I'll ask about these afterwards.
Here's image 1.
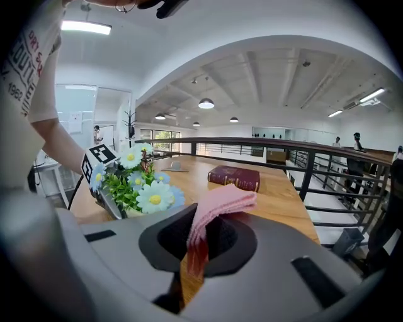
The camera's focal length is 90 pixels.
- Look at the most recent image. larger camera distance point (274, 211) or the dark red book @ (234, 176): the dark red book @ (234, 176)
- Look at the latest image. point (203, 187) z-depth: 38.0 centimetres
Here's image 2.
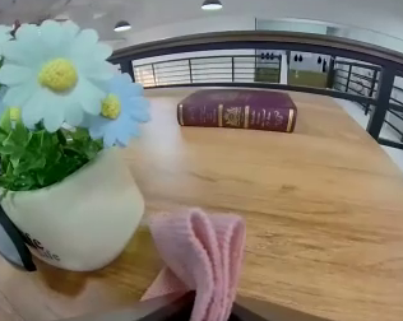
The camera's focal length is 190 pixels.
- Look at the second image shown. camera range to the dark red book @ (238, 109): 35.7 centimetres
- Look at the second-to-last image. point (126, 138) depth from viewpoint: 209.6 centimetres
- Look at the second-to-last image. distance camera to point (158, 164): 68.6 centimetres
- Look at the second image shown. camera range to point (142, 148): 32.8 centimetres
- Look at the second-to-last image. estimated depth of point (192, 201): 28.6 centimetres
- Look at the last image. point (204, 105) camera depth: 37.9 centimetres
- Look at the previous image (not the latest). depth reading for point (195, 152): 125.2 centimetres
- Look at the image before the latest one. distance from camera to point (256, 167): 68.0 centimetres
